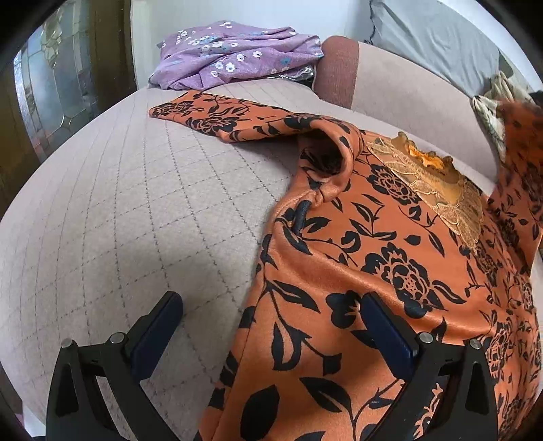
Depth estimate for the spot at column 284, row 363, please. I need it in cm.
about 9.1cm
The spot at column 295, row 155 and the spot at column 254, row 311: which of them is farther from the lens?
the spot at column 295, row 155
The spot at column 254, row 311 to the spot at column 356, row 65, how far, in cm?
about 55.9cm
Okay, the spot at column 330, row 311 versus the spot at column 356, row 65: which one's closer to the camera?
the spot at column 330, row 311
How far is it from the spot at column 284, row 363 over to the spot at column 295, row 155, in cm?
about 19.8cm
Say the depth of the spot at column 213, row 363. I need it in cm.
about 9.1cm
